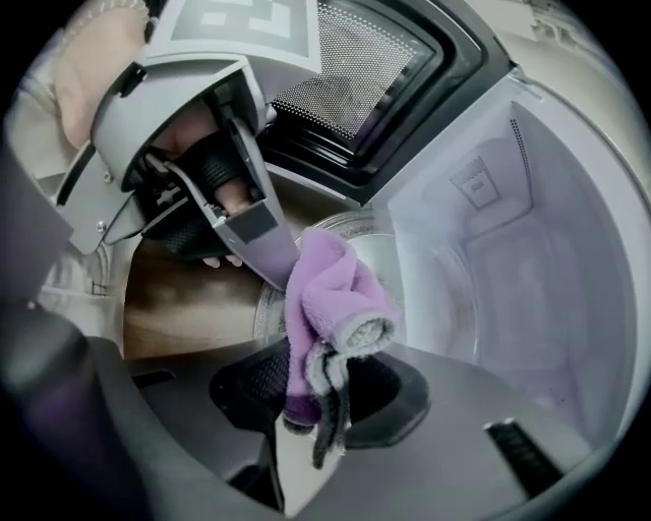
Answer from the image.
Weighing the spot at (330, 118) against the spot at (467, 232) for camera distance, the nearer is the spot at (330, 118).
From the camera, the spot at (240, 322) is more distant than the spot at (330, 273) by 2.4 cm.
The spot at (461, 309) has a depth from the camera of 19.4 cm.
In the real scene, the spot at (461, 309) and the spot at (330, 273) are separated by 24.6 cm, point to point.
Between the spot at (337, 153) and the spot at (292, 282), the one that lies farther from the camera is the spot at (337, 153).
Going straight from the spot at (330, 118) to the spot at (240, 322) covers 21.5 cm.
